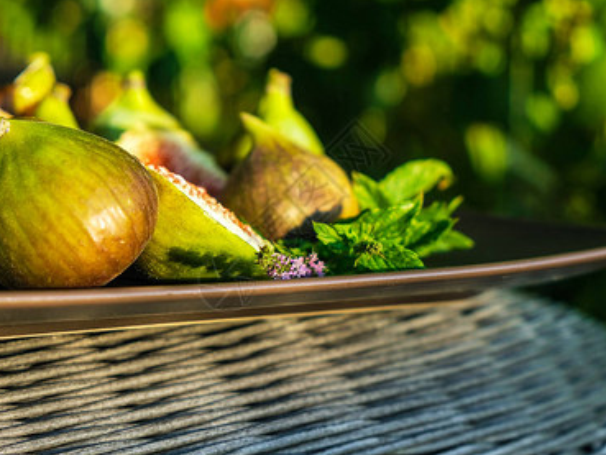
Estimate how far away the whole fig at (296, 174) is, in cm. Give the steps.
Edges: (240, 113), (358, 214)
Actual size: about 5.6 cm
Size in the image = sqrt((358 - 240)^2 + (214 - 113)^2) = 155 px
Focal length: about 1750 px
Depth = focal length * actual size / size in the image = 1750 * 5.6 / 155 = 63.2 cm
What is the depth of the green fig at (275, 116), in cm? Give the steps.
Edges: (271, 69), (324, 154)
Actual size: about 4.3 cm
Size in the image = sqrt((324 - 271)^2 + (154 - 69)^2) = 100 px
Depth = focal length * actual size / size in the image = 1750 * 4.3 / 100 = 75.2 cm
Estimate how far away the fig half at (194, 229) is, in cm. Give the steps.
Edges: (146, 246), (269, 246)
Actual size: about 4.1 cm
Size in the image = 269 - 146 = 123 px
Depth = focal length * actual size / size in the image = 1750 * 4.1 / 123 = 58.3 cm
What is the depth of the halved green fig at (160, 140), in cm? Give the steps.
Edges: (114, 98), (224, 184)
Actual size: about 5.7 cm
Size in the image = sqrt((224 - 114)^2 + (184 - 98)^2) = 140 px
Depth = focal length * actual size / size in the image = 1750 * 5.7 / 140 = 71.2 cm
